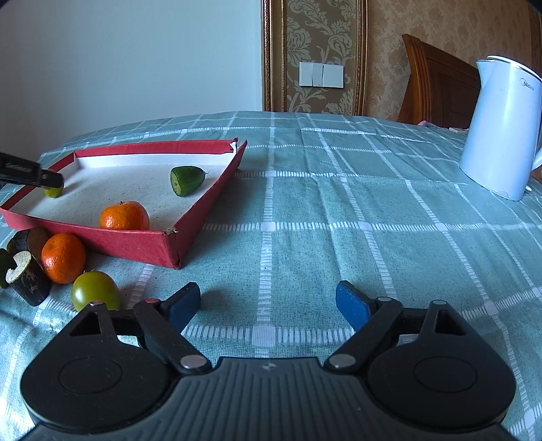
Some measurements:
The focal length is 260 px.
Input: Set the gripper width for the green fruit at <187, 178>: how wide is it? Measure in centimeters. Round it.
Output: 4 centimeters
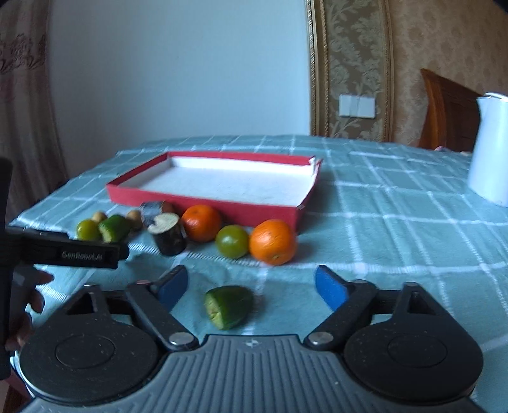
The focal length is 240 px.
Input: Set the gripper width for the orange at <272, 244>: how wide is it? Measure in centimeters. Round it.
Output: 4 centimeters
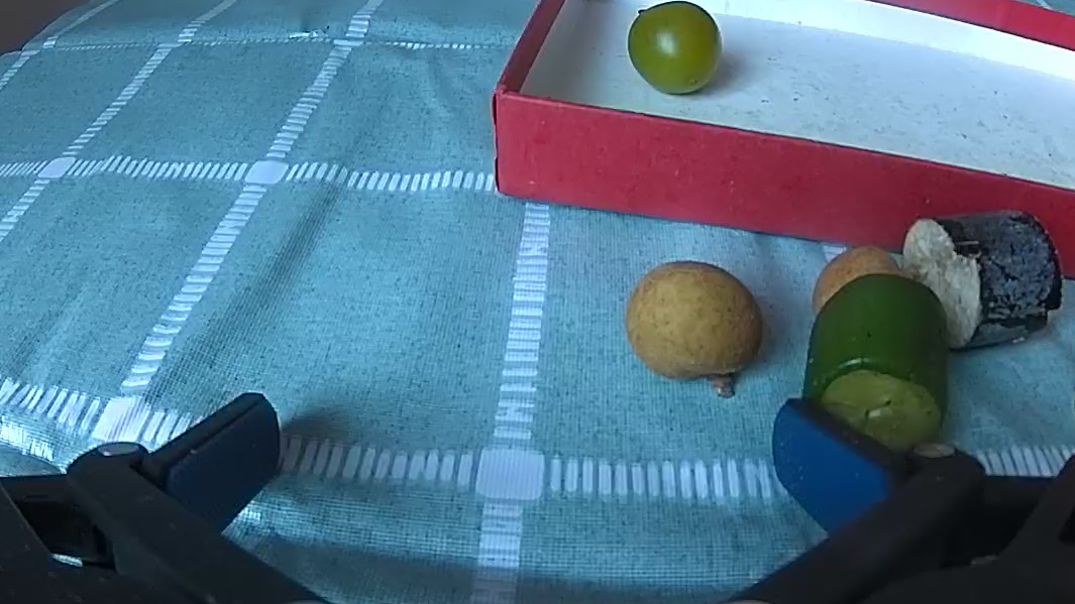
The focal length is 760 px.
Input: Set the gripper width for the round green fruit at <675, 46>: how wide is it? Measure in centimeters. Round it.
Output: 3 centimeters
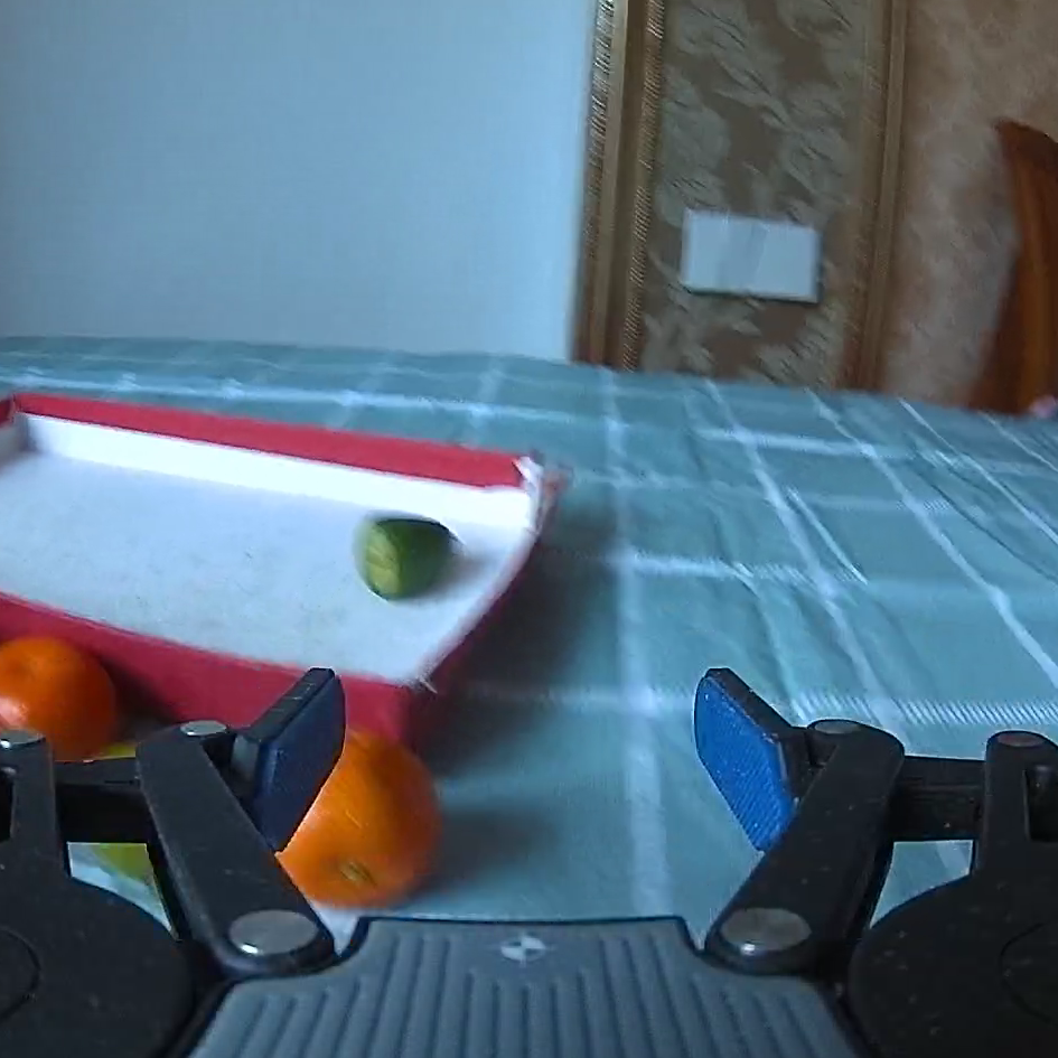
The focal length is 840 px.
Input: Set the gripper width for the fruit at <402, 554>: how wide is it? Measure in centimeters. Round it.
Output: 4 centimeters
